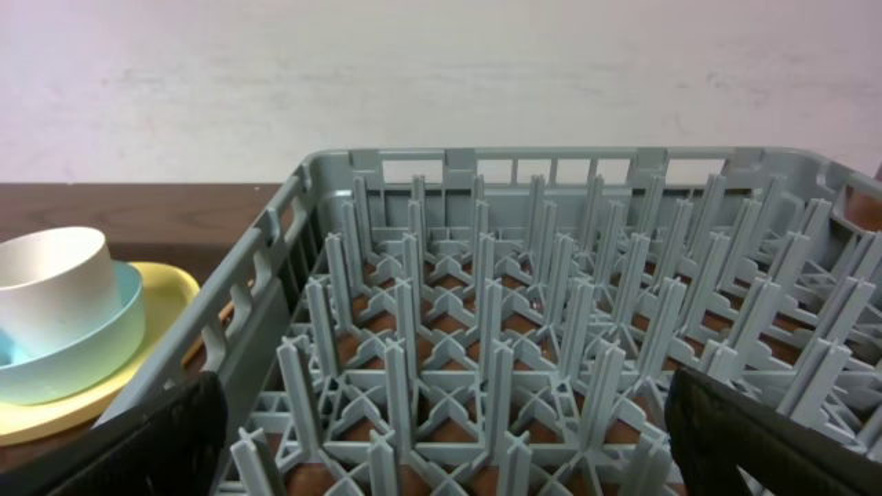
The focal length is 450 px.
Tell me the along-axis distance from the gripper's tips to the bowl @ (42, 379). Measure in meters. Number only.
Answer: 0.145
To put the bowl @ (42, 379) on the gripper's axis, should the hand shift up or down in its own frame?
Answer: down
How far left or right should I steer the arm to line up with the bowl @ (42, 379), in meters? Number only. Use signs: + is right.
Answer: -0.250
